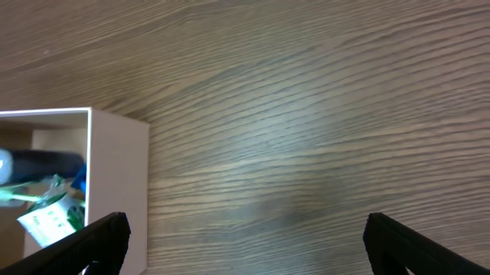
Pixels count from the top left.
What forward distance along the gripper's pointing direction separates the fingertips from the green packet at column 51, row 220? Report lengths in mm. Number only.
141
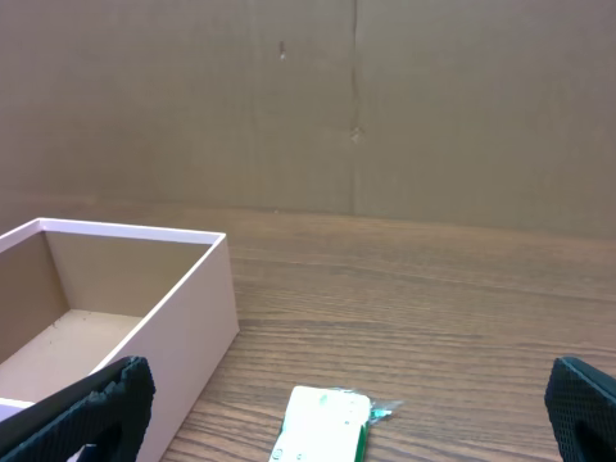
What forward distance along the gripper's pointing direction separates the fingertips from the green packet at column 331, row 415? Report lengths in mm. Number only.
132
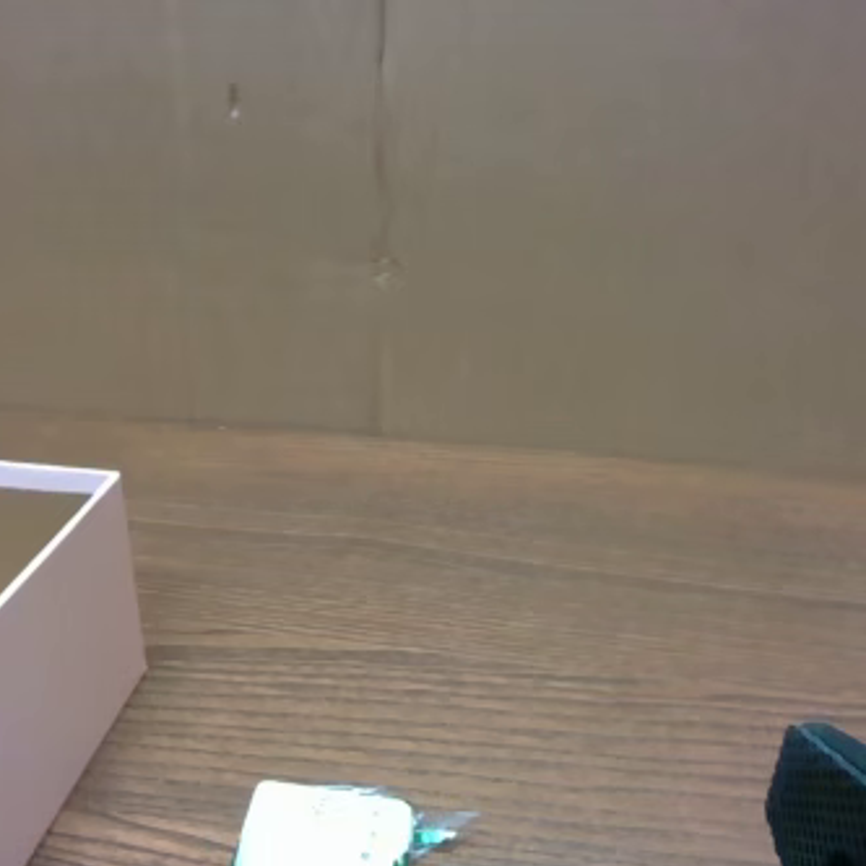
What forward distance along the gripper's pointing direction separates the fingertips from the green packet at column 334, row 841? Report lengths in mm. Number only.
131
